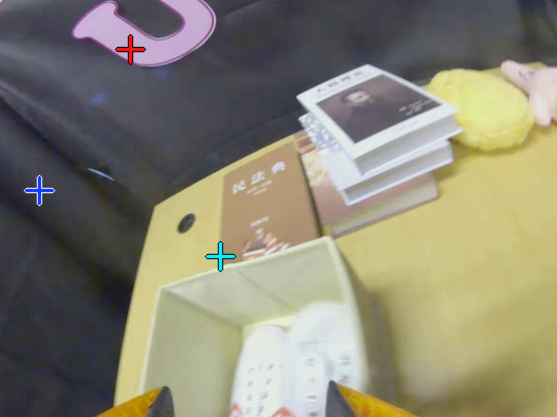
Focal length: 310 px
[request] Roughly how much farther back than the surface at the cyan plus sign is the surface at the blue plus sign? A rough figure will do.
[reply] About 8 inches
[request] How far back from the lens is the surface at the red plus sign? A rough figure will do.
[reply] About 26 inches
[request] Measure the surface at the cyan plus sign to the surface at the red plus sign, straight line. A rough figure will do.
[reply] About 26 inches
